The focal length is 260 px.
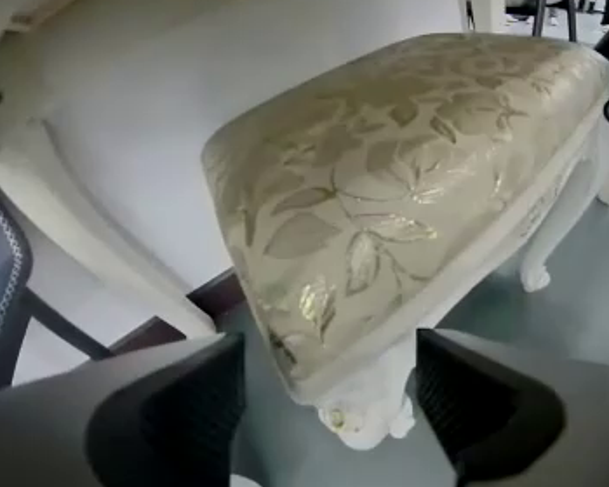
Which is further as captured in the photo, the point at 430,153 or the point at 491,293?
the point at 491,293

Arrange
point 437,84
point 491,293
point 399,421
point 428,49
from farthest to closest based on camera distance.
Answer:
point 491,293, point 399,421, point 428,49, point 437,84

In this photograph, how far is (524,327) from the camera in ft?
1.09

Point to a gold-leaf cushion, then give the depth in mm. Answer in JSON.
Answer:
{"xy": [401, 174], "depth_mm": 89}

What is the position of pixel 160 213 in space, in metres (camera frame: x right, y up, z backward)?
(-0.252, 0.048, -0.432)

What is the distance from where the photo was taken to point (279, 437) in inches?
15.00

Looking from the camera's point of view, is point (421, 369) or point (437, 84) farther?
point (437, 84)

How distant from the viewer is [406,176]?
0.288 ft

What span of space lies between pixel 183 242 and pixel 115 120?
241 millimetres

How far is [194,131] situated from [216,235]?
7.86 inches

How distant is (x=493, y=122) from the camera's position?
0.09 metres

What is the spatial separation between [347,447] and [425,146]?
16.55 inches

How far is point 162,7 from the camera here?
10.32 inches

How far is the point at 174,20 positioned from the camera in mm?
280

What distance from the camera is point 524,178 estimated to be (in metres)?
0.09

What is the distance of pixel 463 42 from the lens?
170 mm

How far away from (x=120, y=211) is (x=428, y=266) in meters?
0.48

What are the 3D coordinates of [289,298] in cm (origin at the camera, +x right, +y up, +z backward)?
(-0.5, -1.8, -8.6)
